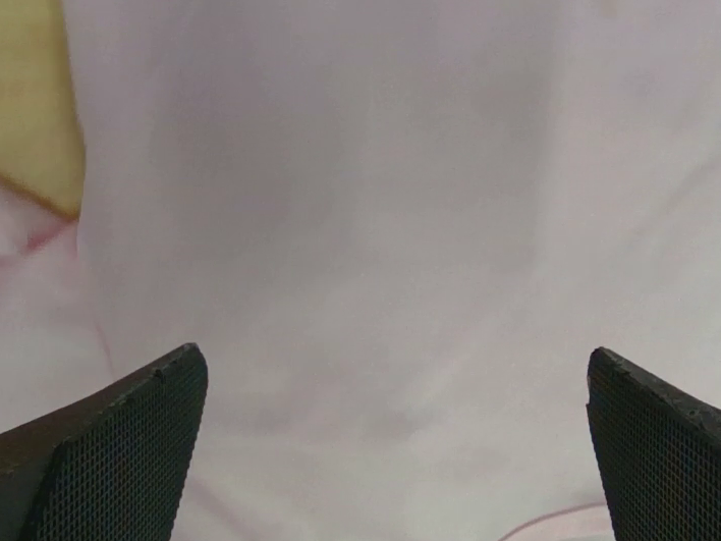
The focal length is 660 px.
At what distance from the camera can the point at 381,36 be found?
0.21 metres

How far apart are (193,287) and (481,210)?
106 mm

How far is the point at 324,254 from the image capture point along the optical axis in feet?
0.77

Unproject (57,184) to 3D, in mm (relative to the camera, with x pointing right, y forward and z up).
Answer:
(-91, 204, 26)

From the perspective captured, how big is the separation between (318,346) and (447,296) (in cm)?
5.2

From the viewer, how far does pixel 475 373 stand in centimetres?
26.8

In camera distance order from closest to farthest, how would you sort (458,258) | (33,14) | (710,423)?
(710,423)
(33,14)
(458,258)

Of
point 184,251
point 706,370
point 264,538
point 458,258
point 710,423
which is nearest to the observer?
point 710,423

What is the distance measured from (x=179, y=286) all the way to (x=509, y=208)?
0.12 m

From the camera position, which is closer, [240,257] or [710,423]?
[710,423]

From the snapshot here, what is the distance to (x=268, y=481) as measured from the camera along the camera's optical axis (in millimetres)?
260

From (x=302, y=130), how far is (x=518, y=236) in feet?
0.30

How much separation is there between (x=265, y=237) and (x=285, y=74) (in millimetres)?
54

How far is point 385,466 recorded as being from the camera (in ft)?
0.89

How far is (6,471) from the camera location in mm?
81

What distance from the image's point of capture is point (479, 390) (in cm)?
27.1

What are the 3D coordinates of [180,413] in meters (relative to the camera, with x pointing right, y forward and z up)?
(-0.036, 0.133, -0.028)

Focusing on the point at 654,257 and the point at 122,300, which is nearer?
the point at 122,300

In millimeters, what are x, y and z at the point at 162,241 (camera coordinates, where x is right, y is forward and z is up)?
(-64, 218, 9)

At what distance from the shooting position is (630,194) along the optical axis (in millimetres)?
257

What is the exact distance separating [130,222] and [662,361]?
0.23 meters

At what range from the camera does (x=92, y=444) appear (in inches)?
3.76

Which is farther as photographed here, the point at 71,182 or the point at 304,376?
the point at 304,376
